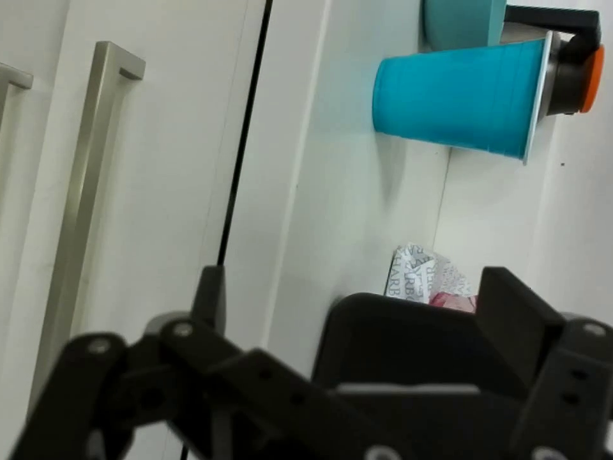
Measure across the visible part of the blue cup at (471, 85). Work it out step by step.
Physical size ≈ 12.3 cm
Edges: (378, 69), (539, 97)
Size in pixels = √((539 - 378)² + (97 - 69)²) = 163 px
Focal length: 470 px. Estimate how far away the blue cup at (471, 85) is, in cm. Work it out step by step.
Depth = focal length · physical size / size in pixels = 470 · 12.3 / 163 = 35.5 cm
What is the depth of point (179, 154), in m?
0.312
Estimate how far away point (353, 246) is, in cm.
41.1
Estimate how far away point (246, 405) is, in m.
0.086
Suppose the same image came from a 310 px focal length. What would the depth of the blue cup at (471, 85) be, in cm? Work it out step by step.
Depth = focal length · physical size / size in pixels = 310 · 12.3 / 163 = 23.4 cm
